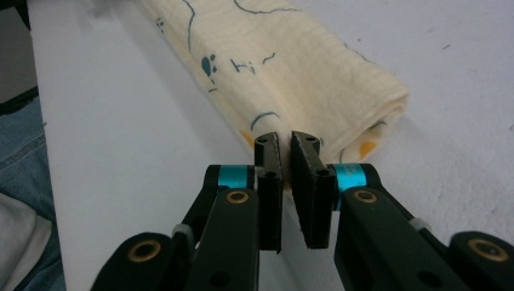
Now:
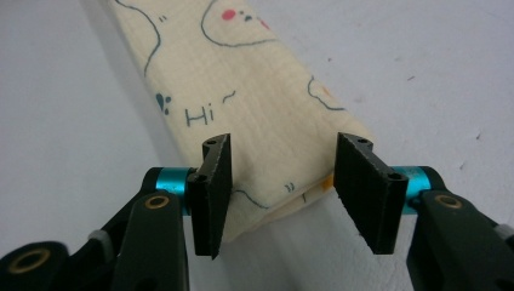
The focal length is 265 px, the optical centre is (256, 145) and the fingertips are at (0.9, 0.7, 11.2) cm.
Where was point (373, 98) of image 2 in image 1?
[408, 71]
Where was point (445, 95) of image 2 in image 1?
[486, 58]
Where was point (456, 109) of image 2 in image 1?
[500, 71]
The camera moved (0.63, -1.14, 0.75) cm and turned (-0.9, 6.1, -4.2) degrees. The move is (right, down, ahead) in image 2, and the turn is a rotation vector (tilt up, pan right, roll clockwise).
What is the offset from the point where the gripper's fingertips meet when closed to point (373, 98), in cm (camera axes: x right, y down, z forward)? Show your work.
Same point in image 1: (408, 71)
Lens distortion: small
Corrected for the turn = (408, 71) rotated by (0.9, -6.1, 4.2) degrees = (378, 80)
Disparity in y = 80 - 98 = -18 px
Pixels from centre = 80 - 145 = -65 px
Depth = (focal length · move down - pixels from centre · move ahead) / disparity = (265 · (-1.14) - (-65) · 0.75) / (-18) = (-302.1 - (-48.75)) / (-18) = -253.35 / (-18) = 14.1 cm
Right of the camera = (x - centre x) · depth / focal length = (373 - 256) · 14.1 / 265 = 6.2 cm
Down from the camera = (y - centre y) · depth / focal length = (98 - 145) · 14.1 / 265 = -2.5 cm
From the fingertips = (right, down, depth) - fingertips = (6.2, -2.5, 14.1) - (0.9, 0.7, 11.2) = (5.3, -3.2, 2.9) cm
Between the fingers? no
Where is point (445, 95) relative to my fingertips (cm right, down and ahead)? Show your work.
Same point in image 1: (486, 58)
Lens distortion: small
Corrected for the turn = (486, 58) rotated by (0.9, -6.1, 4.2) degrees = (447, 75)
Disparity in y = 75 - 95 = -20 px
Pixels from centre = 75 - 145 = -70 px
Depth = (focal length · move down - pixels from centre · move ahead) / disparity = (265 · (-1.14) - (-70) · 0.75) / (-20) = (-302.1 - (-52.5)) / (-20) = -249.6 / (-20) = 12.5 cm
Right of the camera = (x - centre x) · depth / focal length = (445 - 256) · 12.5 / 265 = 8.9 cm
Down from the camera = (y - centre y) · depth / focal length = (95 - 145) · 12.5 / 265 = -2.4 cm
From the fingertips = (right, down, depth) - fingertips = (8.9, -2.4, 12.5) - (0.9, 0.7, 11.2) = (8.0, -3.1, 1.3) cm
Between the fingers? no
